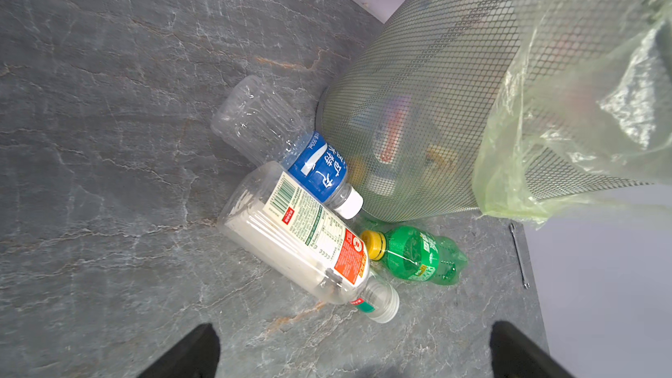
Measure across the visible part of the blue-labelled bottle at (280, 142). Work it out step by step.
True size ≈ 16.1 cm
Edges: (227, 97), (360, 208)
Apparent size = √((360 − 227)² + (208 − 97)²) = 173 px
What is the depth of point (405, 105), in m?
0.240
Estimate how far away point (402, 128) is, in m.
0.249
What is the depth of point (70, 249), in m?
0.185
